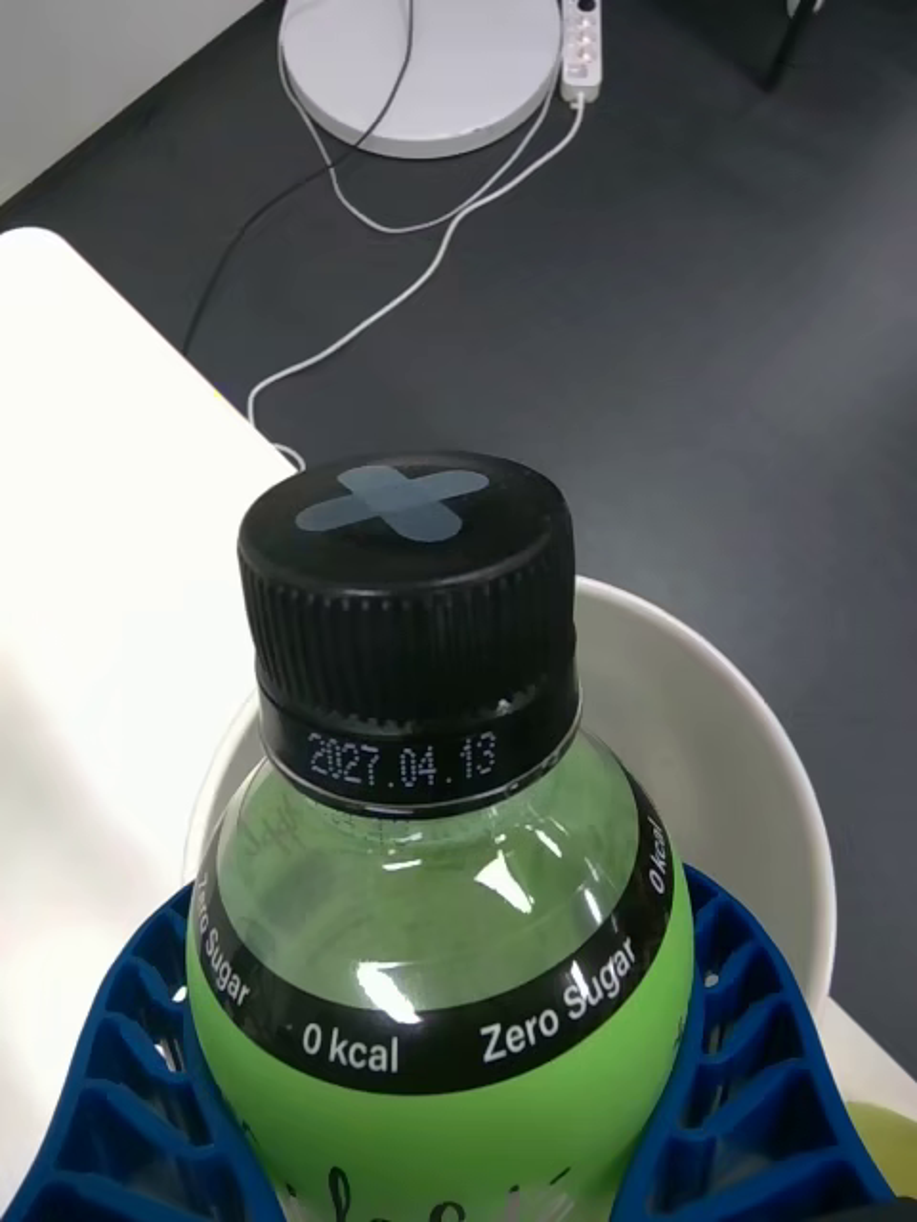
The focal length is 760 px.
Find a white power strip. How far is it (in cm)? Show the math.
Location: (581, 69)
Opposite edges: (562, 51), (600, 51)
Apparent span = 600 - 562 = 38 px
True span: about 7.7 cm
Distance from the camera = focal length * true span / apparent span = 760 * 7.7 / 38 = 154.0 cm
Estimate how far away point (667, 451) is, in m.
1.319
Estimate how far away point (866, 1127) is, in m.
0.408
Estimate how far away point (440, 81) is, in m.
1.493
